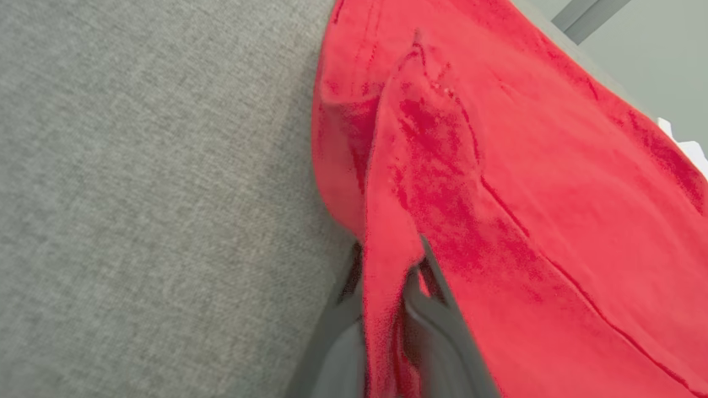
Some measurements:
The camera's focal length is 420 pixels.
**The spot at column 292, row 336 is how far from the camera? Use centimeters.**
roughly 10 cm

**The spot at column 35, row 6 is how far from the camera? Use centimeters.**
roughly 11 cm

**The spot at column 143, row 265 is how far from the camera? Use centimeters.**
roughly 9 cm

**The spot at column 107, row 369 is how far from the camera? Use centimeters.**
roughly 8 cm

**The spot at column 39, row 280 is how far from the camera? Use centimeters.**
roughly 8 cm

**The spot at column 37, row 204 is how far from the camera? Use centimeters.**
roughly 9 cm

